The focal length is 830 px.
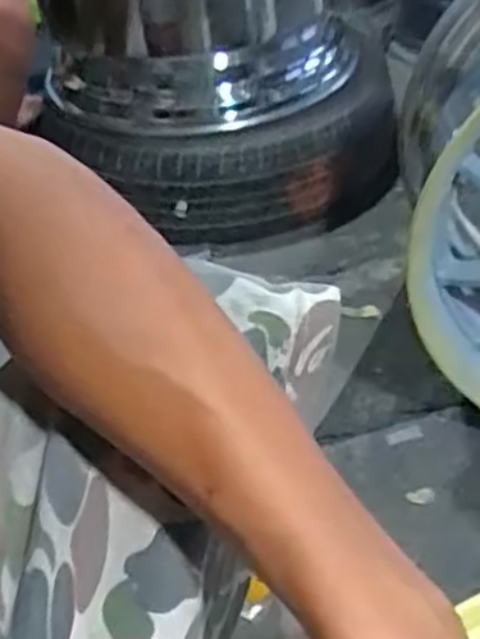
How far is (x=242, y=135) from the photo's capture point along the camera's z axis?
113.5 centimetres

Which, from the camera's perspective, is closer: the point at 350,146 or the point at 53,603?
the point at 53,603

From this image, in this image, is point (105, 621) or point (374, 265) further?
point (374, 265)

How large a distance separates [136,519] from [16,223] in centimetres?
13.1

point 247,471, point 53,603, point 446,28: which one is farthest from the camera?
point 446,28

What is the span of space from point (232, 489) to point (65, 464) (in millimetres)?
92

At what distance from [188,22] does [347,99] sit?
0.26 meters

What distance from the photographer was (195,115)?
1152 millimetres

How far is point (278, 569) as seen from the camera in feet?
0.92

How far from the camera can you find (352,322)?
3.533ft

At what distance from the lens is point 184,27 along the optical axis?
1111mm

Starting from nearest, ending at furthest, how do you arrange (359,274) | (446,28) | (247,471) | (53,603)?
(247,471), (53,603), (446,28), (359,274)

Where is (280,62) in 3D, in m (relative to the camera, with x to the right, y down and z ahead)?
(0.058, -0.367, 1.165)

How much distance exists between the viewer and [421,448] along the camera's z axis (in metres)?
0.89

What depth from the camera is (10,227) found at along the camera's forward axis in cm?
30.4

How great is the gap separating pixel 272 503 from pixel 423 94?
817 millimetres

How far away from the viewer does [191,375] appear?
0.30 m

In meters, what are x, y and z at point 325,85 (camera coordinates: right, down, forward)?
(0.127, -0.348, 1.214)

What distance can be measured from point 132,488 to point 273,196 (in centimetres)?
87.9

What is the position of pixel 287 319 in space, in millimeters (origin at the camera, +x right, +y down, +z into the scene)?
(21, 0, 374)

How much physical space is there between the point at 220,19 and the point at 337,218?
0.33 meters

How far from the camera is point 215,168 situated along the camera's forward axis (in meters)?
1.16

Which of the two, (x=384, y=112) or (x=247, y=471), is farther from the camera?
(x=384, y=112)
